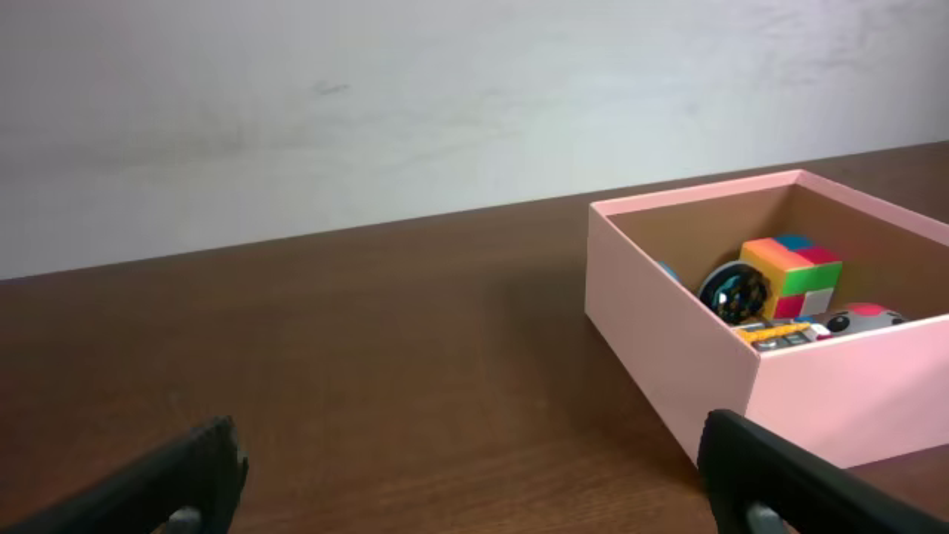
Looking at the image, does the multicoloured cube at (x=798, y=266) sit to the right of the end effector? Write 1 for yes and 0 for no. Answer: 1
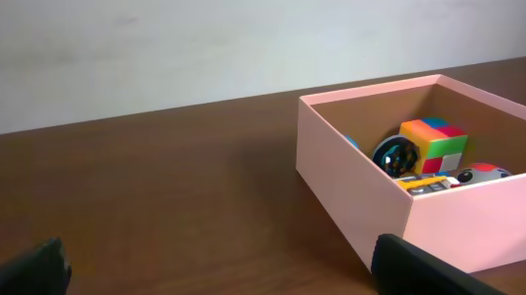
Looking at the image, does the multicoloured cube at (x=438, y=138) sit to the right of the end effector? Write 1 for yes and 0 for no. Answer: 1
